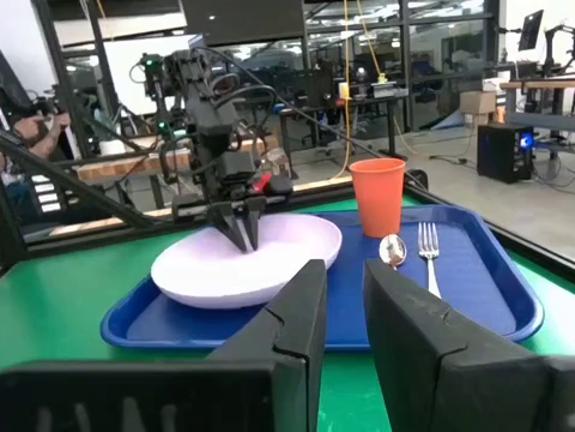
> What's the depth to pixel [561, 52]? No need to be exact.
around 3.3 metres
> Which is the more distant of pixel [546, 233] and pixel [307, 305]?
pixel [546, 233]
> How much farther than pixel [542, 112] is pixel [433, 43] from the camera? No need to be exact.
around 1.6 metres
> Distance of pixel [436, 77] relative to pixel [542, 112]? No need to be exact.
around 2.0 metres
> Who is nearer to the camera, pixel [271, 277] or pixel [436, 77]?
pixel [271, 277]
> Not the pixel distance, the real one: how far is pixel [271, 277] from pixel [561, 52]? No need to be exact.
around 4.1 metres
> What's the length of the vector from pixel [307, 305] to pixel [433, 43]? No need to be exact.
around 5.8 metres
